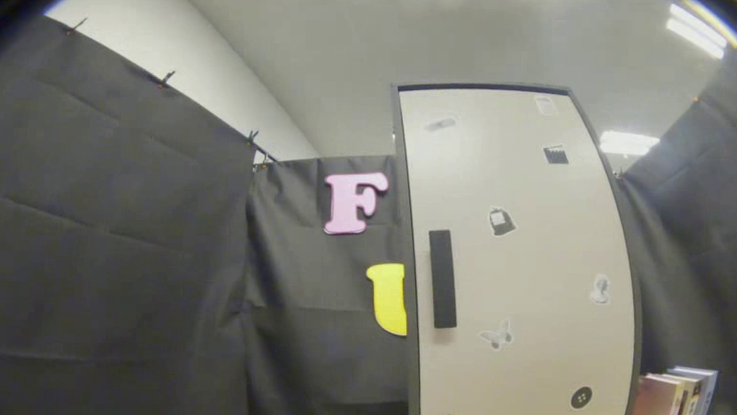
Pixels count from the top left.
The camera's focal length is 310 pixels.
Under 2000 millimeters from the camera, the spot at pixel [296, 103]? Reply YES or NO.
NO.
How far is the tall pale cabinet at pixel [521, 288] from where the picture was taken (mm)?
413 millimeters.
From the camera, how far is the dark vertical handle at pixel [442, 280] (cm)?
42 centimeters.
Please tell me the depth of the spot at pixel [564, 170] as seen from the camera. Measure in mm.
472 millimeters.
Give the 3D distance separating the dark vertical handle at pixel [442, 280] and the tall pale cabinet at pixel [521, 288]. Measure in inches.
5 inches.
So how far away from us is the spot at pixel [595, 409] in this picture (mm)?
273 millimeters.
